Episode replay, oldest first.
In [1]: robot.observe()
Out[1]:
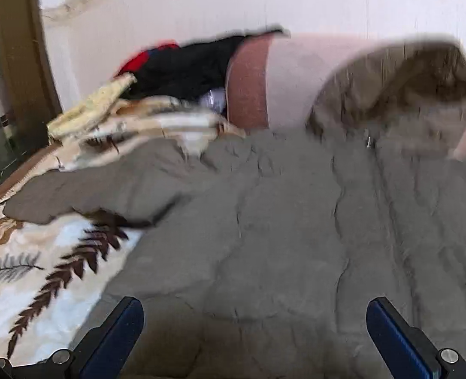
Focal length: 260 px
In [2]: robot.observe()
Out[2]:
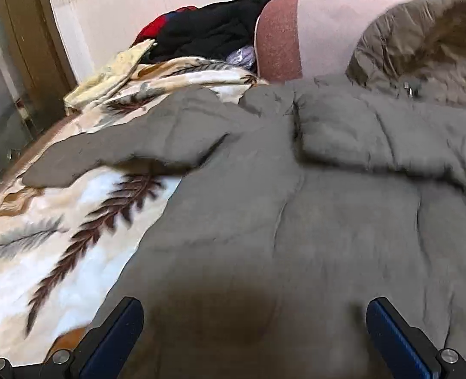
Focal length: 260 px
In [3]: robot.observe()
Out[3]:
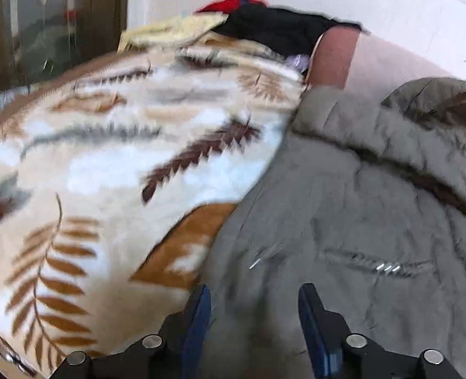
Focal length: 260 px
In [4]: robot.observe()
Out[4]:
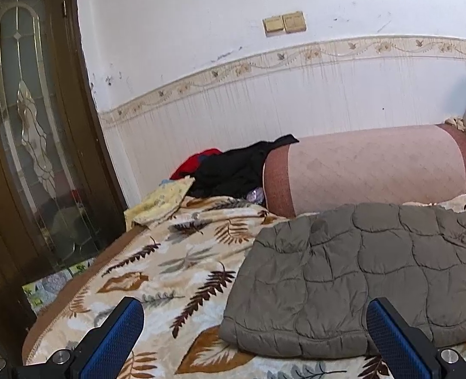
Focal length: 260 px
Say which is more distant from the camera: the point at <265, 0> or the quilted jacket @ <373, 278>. The point at <265, 0>
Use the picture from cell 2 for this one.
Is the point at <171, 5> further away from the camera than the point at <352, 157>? Yes
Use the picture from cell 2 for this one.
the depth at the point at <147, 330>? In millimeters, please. 124 mm
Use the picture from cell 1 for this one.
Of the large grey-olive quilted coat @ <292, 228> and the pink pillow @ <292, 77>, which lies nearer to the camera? The large grey-olive quilted coat
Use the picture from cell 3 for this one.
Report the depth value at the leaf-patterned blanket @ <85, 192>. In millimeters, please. 260 mm
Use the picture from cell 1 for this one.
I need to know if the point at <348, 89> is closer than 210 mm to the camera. No
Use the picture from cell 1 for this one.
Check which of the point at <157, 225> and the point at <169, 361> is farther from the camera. The point at <157, 225>
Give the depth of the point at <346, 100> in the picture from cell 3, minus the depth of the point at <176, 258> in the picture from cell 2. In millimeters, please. 249 mm
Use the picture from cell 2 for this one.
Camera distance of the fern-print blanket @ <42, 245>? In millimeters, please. 245 mm
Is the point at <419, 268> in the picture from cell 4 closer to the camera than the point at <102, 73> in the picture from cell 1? Yes
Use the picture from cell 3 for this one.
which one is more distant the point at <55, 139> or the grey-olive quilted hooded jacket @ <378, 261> The point at <55, 139>
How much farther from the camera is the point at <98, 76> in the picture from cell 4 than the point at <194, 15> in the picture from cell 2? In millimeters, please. 653 mm
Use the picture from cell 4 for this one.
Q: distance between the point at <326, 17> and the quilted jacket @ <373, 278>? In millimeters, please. 1027 mm
